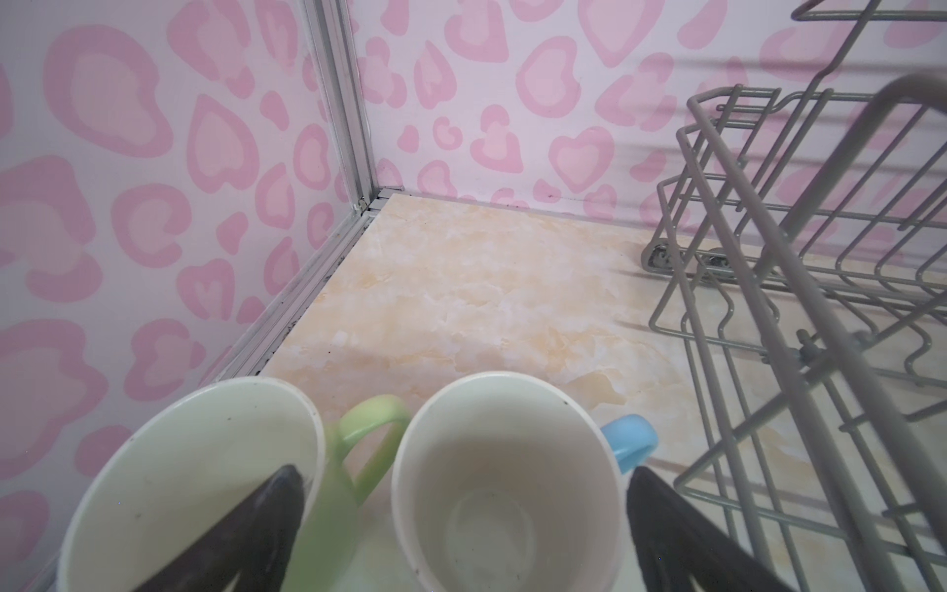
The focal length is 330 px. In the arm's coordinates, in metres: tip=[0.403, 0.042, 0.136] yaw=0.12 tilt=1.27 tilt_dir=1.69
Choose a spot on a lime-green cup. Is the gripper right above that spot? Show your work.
Lime-green cup: at (212, 447)
Going straight down, the gripper lands at: (456, 573)
Offset right in the image: about -0.116 m
Offset up in the image: about 0.035 m
Image right, in the arm's axes = (cos(yaw), sin(yaw)) = (cos(0.12), sin(0.12)) = (0.993, 0.120)
Image up, in the arm's axes = (-sin(yaw), cos(yaw)) = (-0.120, 0.993)
Move = offset right * image right + offset up * image up = -0.116 * (0.993, 0.120) + 0.035 * (-0.120, 0.993) = (-0.119, 0.021) m
Goal = tip + move = (0.403, 0.042) + (-0.119, 0.021) = (0.284, 0.063) m
Distance to move = sqrt((-0.119)^2 + 0.021^2) = 0.121 m
Lined up (within 0.02 m)? 0.121 >= 0.02, so no
